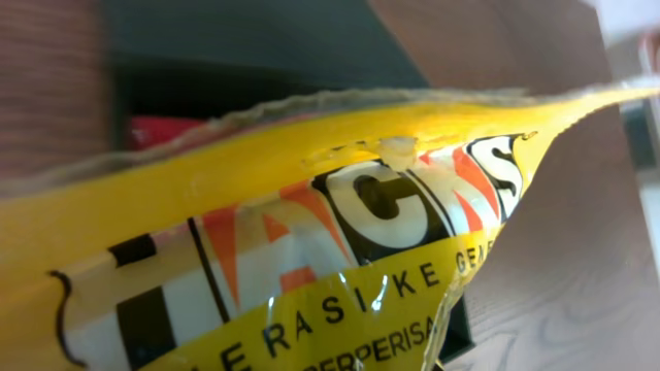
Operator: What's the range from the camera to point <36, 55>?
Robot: ~18.5 centimeters
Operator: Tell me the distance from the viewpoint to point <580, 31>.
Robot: ~62.6 centimeters
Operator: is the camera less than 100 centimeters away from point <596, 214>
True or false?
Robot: True
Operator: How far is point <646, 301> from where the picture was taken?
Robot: ~61.4 centimeters
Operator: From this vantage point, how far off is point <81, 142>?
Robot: ~19.1 centimeters
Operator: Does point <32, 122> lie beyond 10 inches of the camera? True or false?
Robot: False
